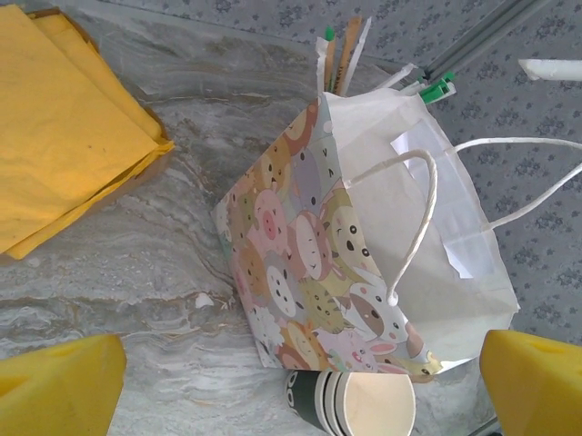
If the yellow napkin at <71, 145> were pushed to the left in the image, would it end up nearer the photo's centre?
no
Which side of the image centre has room free of the yellow napkin at <71, 145>, left or right?
right
